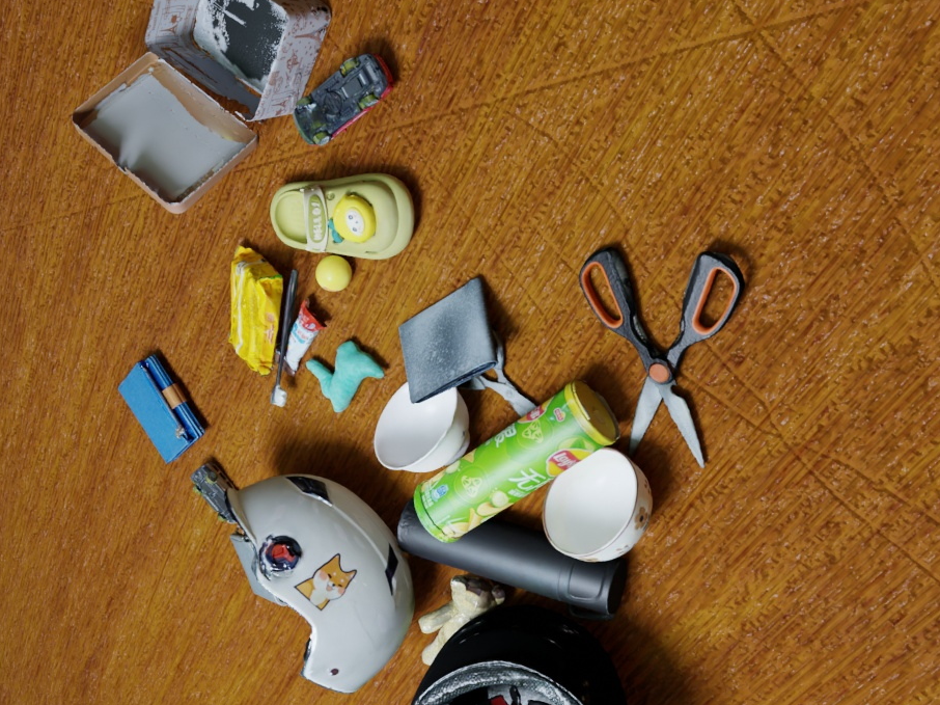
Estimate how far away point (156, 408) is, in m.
1.292
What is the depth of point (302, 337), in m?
1.119
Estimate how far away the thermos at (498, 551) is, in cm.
103.3
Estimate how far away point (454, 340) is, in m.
0.986
